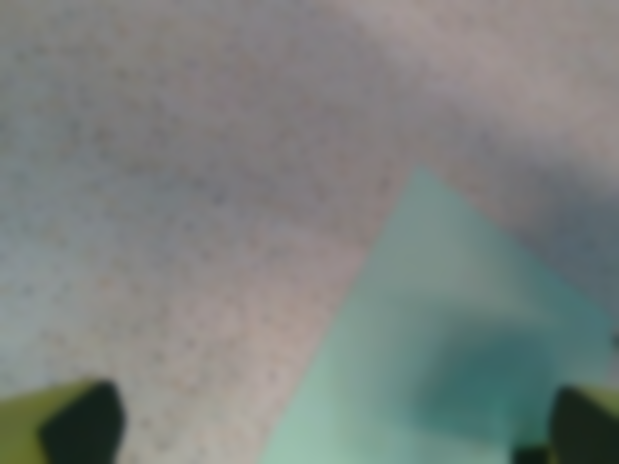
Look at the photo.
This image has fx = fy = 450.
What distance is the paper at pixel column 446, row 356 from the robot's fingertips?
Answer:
About 17.7 centimeters.
